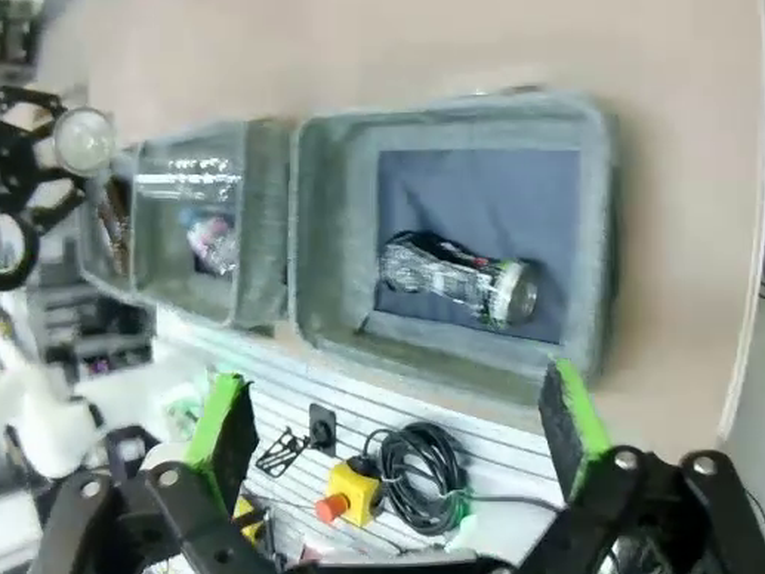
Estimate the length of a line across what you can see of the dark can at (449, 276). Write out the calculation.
Real span ≈ 14.3 cm
Edge pixels: (381, 257), (536, 301)
Span in pixels = √((536 − 381)² + (301 − 257)²) = 161 px
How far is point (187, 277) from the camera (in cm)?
75.4
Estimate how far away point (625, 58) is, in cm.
37.7
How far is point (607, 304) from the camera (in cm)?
37.4
